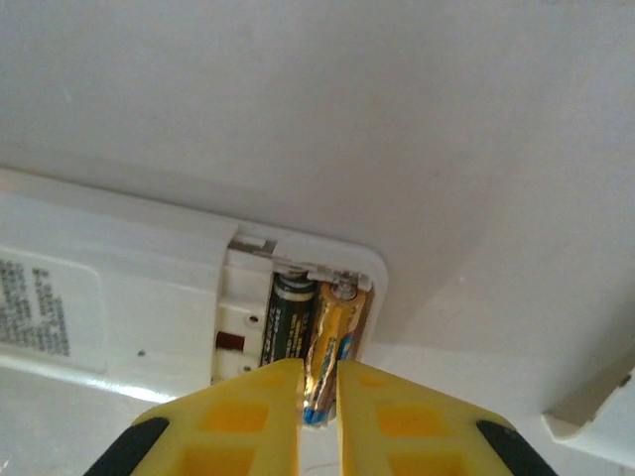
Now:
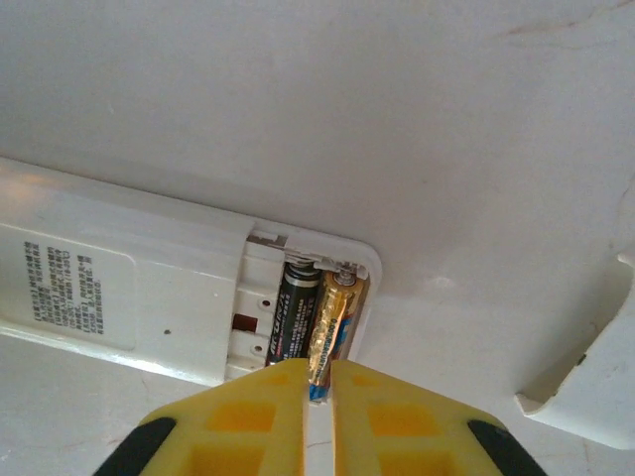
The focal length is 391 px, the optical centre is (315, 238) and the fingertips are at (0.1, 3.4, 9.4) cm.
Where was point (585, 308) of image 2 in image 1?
[625, 321]
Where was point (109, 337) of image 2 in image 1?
[77, 359]
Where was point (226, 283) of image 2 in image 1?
[206, 296]
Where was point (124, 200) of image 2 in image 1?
[87, 203]
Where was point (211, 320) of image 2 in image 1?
[191, 339]
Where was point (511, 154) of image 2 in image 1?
[539, 138]
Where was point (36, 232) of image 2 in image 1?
out of view
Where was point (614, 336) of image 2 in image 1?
out of view
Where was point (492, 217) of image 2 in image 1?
[515, 216]
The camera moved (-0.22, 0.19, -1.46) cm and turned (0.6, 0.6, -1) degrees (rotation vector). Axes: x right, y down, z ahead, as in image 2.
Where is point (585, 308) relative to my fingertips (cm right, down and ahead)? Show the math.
Same point in image 1: (625, 321)
Lens distortion: small
Without the rotation = (625, 321) rotated by (-0.6, -0.6, 1) degrees = (618, 330)
Parallax in x = 618 - 585 = 33 px
Pixels from centre = 618 - 315 = 303 px
Depth = (focal length * move right - pixels from centre * move ahead) / parallax = (391 * (-0.22) - 303 * (-1.46)) / 33 = (-86.02 - (-442.38)) / 33 = 356.36 / 33 = 10.8 cm
Right of the camera ≈ 7.6 cm
Down from the camera ≈ 2.0 cm
Offset = (right, down, depth) - fingertips = (7.6, 2.0, 10.8) - (0.1, 3.4, 9.4) = (7.5, -1.4, 1.4) cm
Would closing now pinch that exact spot? no
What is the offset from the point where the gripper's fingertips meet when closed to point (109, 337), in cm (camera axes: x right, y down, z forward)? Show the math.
Same point in image 1: (77, 359)
Lens distortion: small
Without the rotation = (77, 359) rotated by (-0.6, -0.6, 1) degrees = (68, 360)
Parallax in x = 68 - 109 = -41 px
Pixels from centre = 68 - 315 = -247 px
Depth = (focal length * move right - pixels from centre * move ahead) / parallax = (391 * (-0.22) - (-247) * (-1.46)) / (-41) = (-86.02 - 360.62) / (-41) = -446.64 / (-41) = 10.9 cm
Right of the camera = (x - centre x) * depth / focal length = (109 - 315) * 10.9 / 391 = -5.7 cm
Down from the camera = (y - centre y) * depth / focal length = (337 - 238) * 10.9 / 391 = 2.8 cm
Offset = (right, down, depth) - fingertips = (-5.7, 2.8, 10.9) - (0.1, 3.4, 9.4) = (-5.8, -0.6, 1.5) cm
Would closing now pinch that exact spot? no
